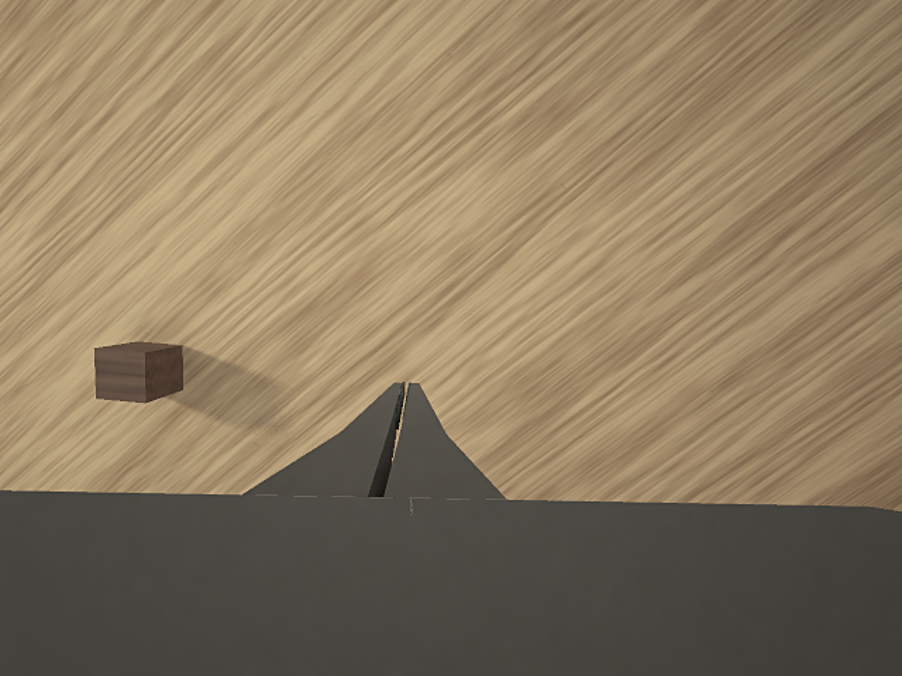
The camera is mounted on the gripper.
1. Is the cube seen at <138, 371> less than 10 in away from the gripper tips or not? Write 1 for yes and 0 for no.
1
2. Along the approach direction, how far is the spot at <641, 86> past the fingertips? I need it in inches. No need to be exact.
4 in
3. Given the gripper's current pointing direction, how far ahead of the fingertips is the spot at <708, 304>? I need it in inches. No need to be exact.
3 in
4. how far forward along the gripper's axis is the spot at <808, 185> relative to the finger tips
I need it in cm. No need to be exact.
8 cm
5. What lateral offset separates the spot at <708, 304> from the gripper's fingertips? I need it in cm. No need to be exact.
13 cm right
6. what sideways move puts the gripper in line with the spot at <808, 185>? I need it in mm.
174 mm right
